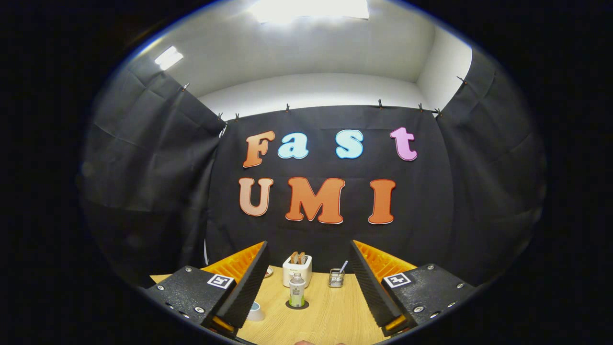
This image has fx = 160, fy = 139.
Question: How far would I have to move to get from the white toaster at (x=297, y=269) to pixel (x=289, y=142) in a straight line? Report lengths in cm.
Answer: 95.0 centimetres

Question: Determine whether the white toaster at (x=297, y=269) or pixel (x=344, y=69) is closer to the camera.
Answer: the white toaster at (x=297, y=269)

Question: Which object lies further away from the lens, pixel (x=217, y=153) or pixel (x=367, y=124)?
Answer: pixel (x=217, y=153)

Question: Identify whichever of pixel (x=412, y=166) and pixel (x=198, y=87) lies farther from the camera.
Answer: pixel (x=198, y=87)

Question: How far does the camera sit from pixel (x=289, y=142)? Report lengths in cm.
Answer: 112.9 centimetres

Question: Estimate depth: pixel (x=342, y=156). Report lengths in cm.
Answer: 99.3 centimetres

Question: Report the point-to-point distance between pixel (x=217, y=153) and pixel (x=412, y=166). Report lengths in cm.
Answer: 160.2 centimetres

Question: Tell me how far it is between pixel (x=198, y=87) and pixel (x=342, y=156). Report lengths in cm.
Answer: 317.3 centimetres

